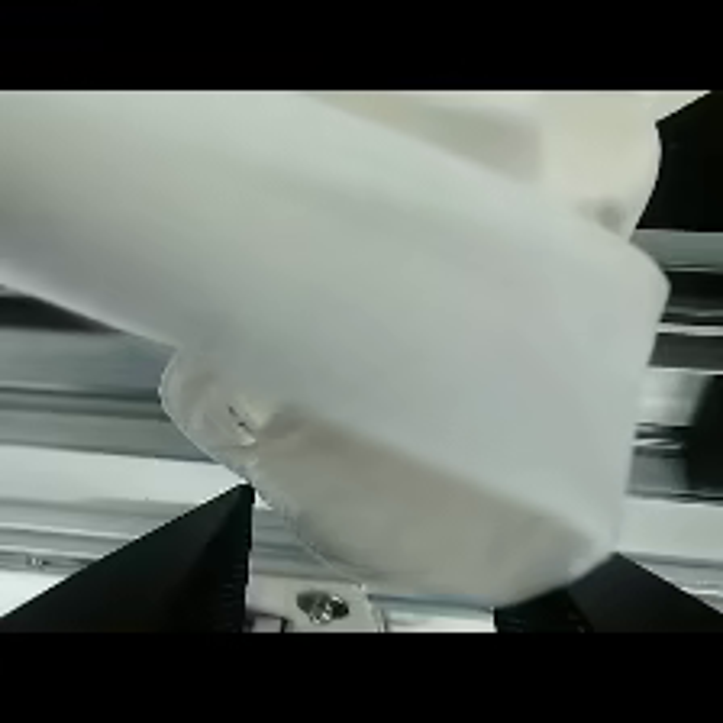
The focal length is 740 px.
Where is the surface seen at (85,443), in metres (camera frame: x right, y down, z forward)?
(-0.079, 0.014, 0.253)

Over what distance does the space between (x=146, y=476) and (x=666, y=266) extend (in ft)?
0.583

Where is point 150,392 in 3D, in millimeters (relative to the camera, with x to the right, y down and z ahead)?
(-51, -3, 229)

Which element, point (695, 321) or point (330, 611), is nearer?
point (695, 321)

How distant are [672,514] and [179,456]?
158 millimetres

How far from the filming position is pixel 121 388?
230mm

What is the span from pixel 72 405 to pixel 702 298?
18.3cm

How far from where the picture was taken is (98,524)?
0.291 metres

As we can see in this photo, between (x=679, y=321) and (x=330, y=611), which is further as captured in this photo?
(x=330, y=611)

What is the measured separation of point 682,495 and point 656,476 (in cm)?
1.1

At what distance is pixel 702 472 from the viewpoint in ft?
0.694

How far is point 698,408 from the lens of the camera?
19.4 cm

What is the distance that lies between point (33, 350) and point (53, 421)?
0.033m

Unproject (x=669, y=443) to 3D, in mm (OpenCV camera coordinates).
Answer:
(98, 12, 206)

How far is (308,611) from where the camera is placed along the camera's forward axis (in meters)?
0.266

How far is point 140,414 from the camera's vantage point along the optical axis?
23.8cm

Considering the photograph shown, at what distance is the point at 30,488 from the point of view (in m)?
0.281

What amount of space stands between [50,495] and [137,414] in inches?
2.70

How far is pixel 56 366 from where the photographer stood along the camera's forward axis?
0.227 m

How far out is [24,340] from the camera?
22.0cm

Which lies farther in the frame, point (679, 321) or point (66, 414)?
point (66, 414)
